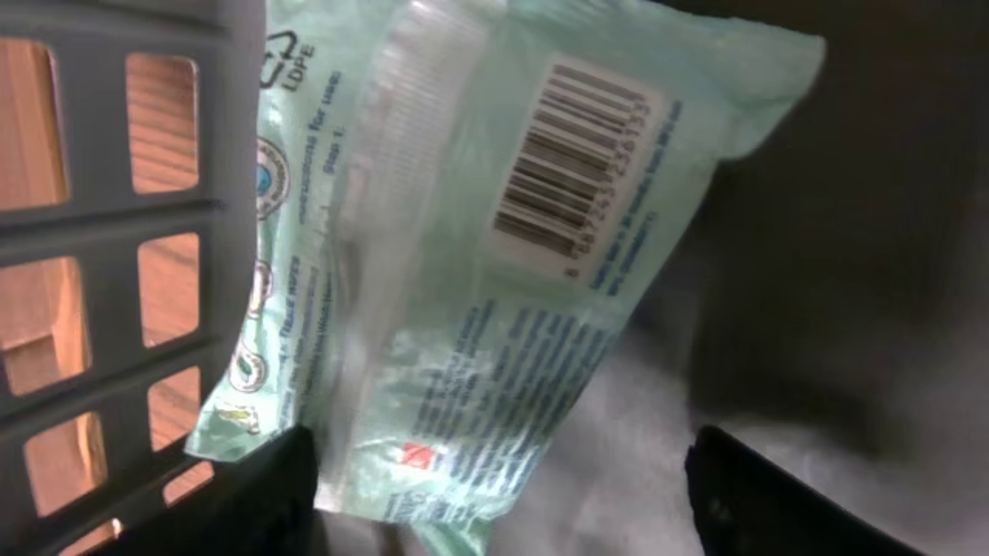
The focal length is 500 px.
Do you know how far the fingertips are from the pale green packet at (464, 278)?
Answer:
1.6 in
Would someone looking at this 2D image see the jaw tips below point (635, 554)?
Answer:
no
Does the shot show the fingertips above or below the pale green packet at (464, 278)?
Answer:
below
